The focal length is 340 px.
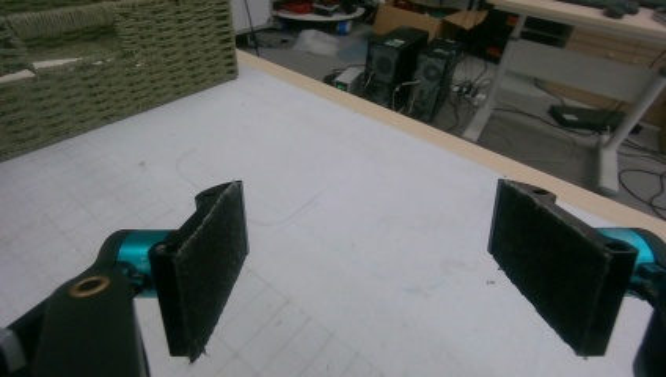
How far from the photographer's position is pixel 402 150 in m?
0.396

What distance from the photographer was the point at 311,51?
2.481 metres

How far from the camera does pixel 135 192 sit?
0.310 metres

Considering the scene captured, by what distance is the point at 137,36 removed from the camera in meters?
0.373

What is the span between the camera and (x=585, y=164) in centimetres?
161.3

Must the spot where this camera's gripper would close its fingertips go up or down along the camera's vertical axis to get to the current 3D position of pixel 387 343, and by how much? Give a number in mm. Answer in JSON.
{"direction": "down", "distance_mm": 95}

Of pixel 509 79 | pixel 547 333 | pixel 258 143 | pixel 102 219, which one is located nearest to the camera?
pixel 547 333

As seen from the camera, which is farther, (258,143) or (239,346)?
(258,143)

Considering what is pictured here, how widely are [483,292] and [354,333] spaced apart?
10.6 cm

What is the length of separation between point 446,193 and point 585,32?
91.83 inches

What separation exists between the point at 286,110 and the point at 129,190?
0.212 meters

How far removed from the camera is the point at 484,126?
180.6cm

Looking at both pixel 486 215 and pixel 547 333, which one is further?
pixel 486 215

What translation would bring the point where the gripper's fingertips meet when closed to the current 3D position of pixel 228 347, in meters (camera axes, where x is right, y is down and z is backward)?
(-0.074, 0.094, -0.100)

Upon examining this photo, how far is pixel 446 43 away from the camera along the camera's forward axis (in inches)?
68.60

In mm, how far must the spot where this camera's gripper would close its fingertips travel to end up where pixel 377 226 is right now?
194

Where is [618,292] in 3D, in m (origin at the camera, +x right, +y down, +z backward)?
(0.054, 0.020, -0.065)

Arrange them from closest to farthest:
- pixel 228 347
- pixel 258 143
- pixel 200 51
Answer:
pixel 228 347 → pixel 258 143 → pixel 200 51

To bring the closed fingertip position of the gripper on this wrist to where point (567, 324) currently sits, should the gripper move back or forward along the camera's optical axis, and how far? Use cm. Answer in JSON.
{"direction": "back", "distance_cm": 4.1}

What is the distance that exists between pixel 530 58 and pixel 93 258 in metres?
1.847

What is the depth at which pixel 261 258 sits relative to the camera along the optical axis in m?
0.265

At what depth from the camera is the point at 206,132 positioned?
393 millimetres

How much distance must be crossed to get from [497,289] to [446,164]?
0.159 metres

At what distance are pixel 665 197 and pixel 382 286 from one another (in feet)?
6.104

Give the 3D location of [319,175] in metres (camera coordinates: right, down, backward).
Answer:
(-0.013, -0.013, -0.350)

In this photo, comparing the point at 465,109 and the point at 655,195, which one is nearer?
the point at 655,195

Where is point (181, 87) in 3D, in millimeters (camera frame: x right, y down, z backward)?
(-196, -131, -441)
